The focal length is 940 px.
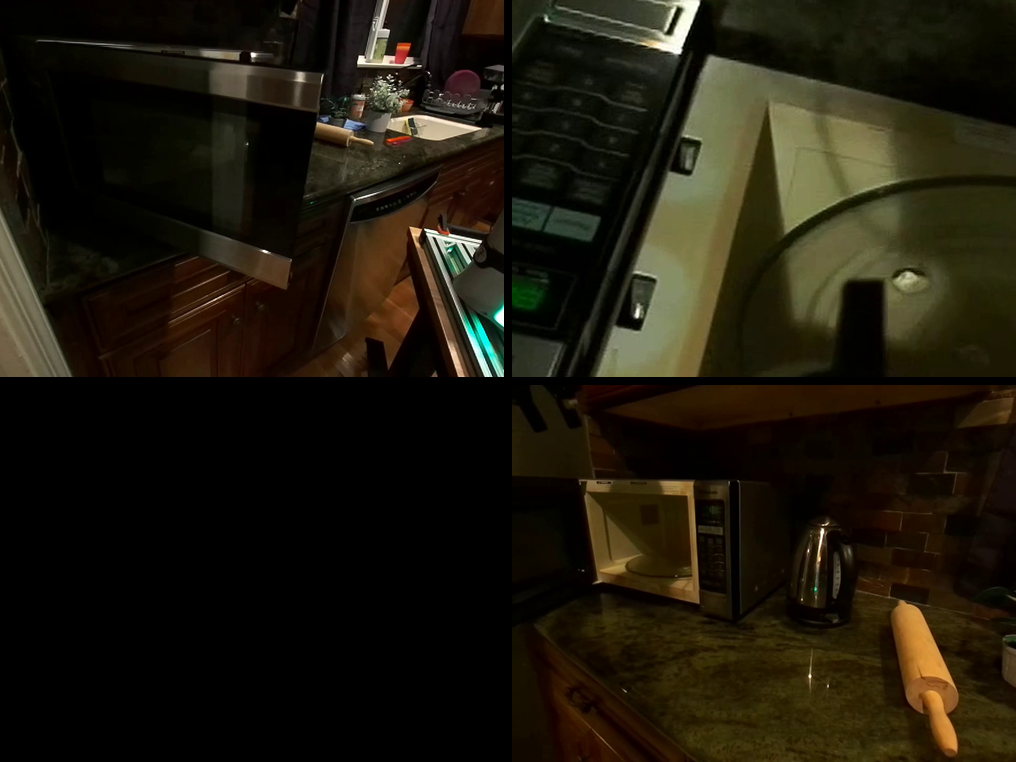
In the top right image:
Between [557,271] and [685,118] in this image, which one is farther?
[685,118]

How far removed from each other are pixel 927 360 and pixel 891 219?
9.5cm

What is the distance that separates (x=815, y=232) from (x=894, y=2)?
0.15 m

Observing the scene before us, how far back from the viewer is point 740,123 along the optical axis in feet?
1.72

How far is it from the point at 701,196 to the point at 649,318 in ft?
0.28

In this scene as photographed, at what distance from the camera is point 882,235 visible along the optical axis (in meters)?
0.59

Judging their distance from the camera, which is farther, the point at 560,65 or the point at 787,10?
the point at 787,10

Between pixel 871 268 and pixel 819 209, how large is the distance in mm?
50

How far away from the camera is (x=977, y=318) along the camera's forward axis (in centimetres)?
58.4

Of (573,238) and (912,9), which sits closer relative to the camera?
(573,238)

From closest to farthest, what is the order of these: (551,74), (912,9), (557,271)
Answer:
(557,271), (551,74), (912,9)

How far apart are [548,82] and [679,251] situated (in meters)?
0.10

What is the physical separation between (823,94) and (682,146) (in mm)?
104

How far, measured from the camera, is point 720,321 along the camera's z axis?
43.7 cm

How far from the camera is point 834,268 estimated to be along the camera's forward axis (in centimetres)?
58.7

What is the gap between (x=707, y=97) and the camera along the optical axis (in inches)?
21.15

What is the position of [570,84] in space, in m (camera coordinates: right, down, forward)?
(-0.091, -0.050, 0.469)

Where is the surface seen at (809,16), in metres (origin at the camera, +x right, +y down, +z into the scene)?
(0.027, -0.101, 0.560)

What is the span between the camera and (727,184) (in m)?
0.48

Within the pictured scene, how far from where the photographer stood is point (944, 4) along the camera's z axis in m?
0.54

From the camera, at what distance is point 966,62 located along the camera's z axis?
562 millimetres

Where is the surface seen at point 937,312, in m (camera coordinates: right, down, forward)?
(0.110, 0.079, 0.588)

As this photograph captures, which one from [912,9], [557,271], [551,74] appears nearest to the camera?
[557,271]
